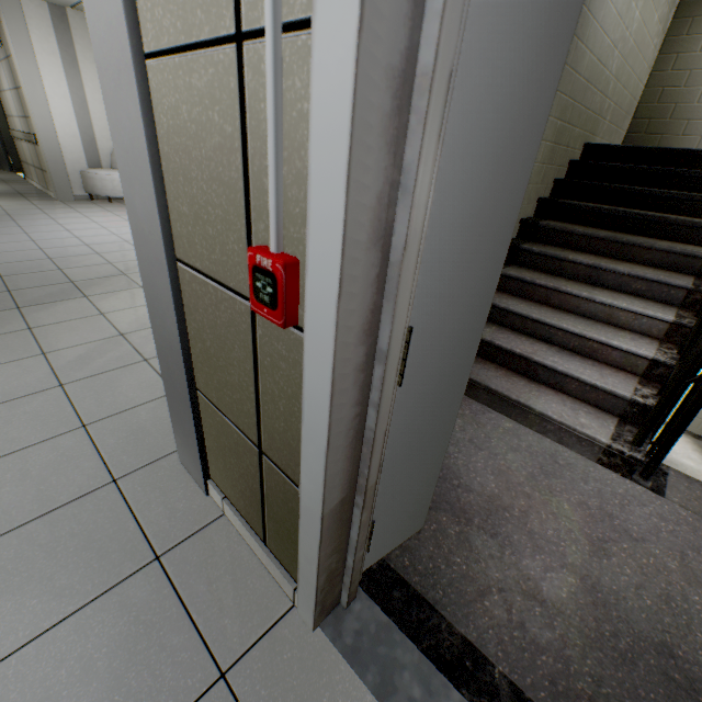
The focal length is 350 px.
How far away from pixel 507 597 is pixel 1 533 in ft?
6.65

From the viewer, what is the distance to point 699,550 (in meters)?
1.62

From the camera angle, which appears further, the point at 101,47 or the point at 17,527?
the point at 17,527

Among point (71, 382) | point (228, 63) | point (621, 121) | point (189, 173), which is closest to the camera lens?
point (228, 63)

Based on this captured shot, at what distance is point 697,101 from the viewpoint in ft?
14.0

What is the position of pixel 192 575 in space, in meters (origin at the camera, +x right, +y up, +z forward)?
(-0.60, -0.85, 1.34)

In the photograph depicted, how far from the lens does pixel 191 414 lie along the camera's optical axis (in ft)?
4.62

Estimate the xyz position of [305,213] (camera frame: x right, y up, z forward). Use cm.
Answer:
(-8, 25, 64)

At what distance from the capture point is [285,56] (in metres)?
0.56

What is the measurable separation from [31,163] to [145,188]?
10989 mm

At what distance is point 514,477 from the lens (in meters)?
1.90

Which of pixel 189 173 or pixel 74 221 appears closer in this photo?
pixel 189 173

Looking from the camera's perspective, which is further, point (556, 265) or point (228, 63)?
point (556, 265)

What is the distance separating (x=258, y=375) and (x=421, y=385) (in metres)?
0.47

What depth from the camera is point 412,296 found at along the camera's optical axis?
796 mm

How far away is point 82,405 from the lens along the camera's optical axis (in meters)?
2.09

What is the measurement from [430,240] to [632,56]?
16.4ft

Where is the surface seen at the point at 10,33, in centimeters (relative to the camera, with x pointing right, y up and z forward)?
(-596, 556, 614)

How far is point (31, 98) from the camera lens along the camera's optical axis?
661 cm

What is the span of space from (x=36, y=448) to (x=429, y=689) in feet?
6.74

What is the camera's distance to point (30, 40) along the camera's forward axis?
6328 millimetres

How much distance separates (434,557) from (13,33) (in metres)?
10.2

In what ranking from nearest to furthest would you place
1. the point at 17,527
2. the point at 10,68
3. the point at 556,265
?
1. the point at 17,527
2. the point at 556,265
3. the point at 10,68
